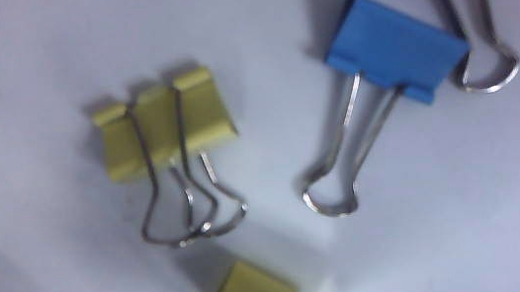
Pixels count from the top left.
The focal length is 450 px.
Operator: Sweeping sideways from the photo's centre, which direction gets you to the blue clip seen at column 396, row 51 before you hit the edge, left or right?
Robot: Right
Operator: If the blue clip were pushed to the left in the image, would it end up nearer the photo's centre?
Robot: Yes
